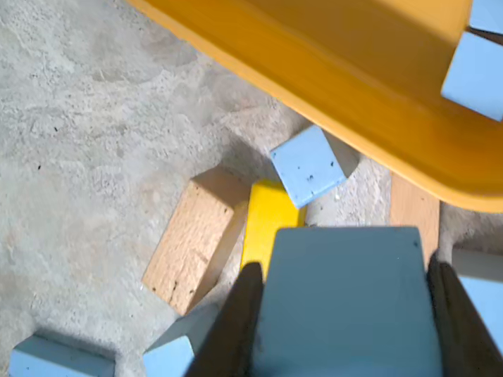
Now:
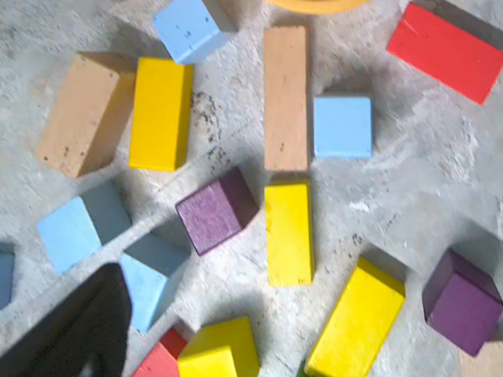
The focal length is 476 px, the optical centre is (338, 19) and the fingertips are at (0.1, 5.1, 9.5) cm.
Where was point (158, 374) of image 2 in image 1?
out of view
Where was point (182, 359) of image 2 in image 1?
out of view
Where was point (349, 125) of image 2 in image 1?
[500, 316]
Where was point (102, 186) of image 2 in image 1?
[206, 310]
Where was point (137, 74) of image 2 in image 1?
[249, 206]
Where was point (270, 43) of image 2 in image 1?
[397, 189]
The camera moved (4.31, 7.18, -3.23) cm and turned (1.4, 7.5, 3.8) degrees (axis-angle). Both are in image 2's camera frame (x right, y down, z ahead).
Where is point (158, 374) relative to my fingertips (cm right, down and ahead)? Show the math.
Match in image 1: out of view, so can't triangulate
Depth by eye ≈ 26.0 cm
Right of the camera ≈ -9.9 cm
Down from the camera ≈ 18.2 cm
From the fingertips = (right, down, depth) - fingertips = (-9.9, 18.2, 26.0) - (0.1, 5.1, 9.5) = (-10.0, 13.1, 16.5) cm
If I closed now, would that point be between the fingertips? no
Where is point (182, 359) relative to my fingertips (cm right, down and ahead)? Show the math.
Match in image 1: out of view, so can't triangulate
Depth by eye ≈ 24.6 cm
Right of the camera ≈ -8.1 cm
Down from the camera ≈ 16.5 cm
From the fingertips = (right, down, depth) - fingertips = (-8.1, 16.5, 24.6) - (0.1, 5.1, 9.5) = (-8.2, 11.4, 15.1) cm
If I closed now, would that point be between the fingertips? no
